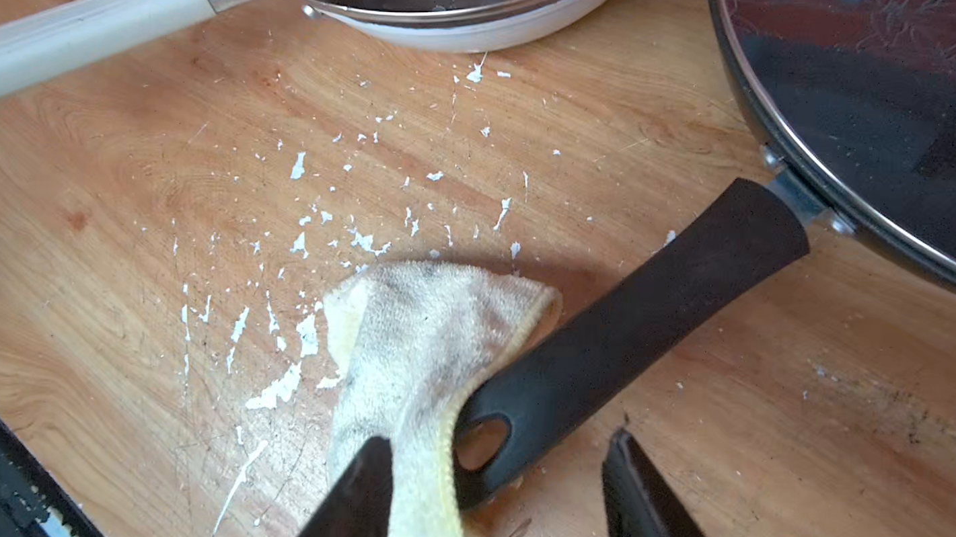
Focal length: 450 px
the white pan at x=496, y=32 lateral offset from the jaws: Left 0.004 m
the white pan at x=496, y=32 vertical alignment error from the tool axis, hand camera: Up 0.052 m
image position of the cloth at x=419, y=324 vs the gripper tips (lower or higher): Higher
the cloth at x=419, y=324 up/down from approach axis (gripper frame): Down 0.071 m
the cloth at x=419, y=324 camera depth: 0.236 m
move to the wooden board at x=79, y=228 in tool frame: Left 0.315 m, down 0.079 m, forward 0.226 m
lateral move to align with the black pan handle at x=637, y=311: Right 0.047 m
